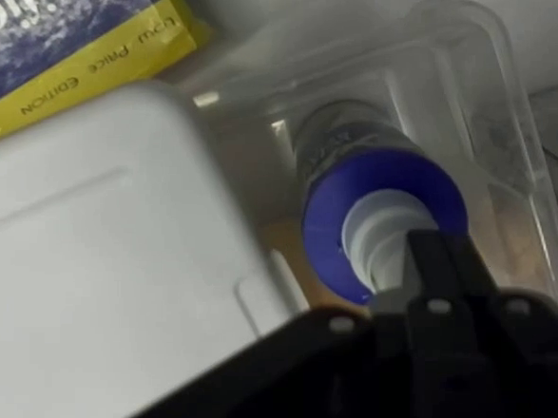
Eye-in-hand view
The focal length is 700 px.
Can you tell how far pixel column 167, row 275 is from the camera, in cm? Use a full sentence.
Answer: Along the camera's viewing axis, pixel column 167, row 275 is 22.8 cm out.
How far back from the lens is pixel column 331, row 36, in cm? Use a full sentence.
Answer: Looking through the camera, pixel column 331, row 36 is about 33.1 cm away.
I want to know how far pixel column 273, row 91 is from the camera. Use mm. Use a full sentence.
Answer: In this image, the depth of pixel column 273, row 91 is roughly 336 mm.
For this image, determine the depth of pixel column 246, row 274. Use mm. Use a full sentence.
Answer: The camera sees pixel column 246, row 274 at a depth of 226 mm.
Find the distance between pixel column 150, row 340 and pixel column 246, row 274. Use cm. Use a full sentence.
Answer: The distance from pixel column 150, row 340 to pixel column 246, row 274 is 4.0 cm.
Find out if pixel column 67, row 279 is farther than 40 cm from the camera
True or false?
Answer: False
